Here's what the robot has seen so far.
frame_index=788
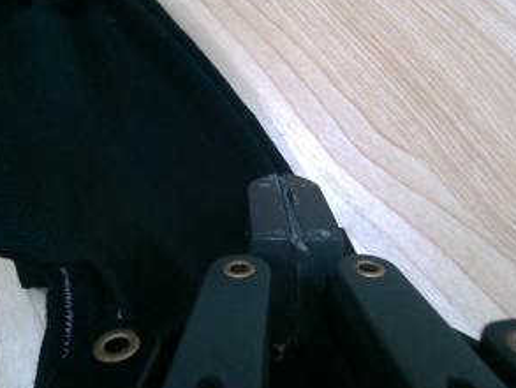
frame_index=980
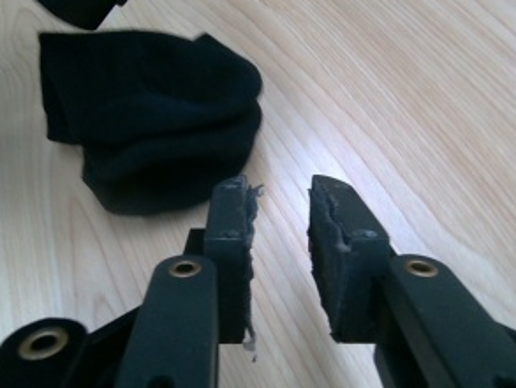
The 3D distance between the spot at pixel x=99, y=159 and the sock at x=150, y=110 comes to 2.9 cm.
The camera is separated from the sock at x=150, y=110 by 14.7 cm.
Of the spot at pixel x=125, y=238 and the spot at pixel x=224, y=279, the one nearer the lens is the spot at pixel x=224, y=279.
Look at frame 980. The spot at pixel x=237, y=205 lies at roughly 7.8 cm from the camera.
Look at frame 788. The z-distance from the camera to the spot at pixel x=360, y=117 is 13.2 cm.
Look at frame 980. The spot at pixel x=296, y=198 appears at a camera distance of 15.4 cm.
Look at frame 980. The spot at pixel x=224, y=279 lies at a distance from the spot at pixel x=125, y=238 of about 10.2 cm.
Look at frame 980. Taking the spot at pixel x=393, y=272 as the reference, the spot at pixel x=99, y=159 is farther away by 8.5 cm.
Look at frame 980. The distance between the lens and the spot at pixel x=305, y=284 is 13.8 cm.
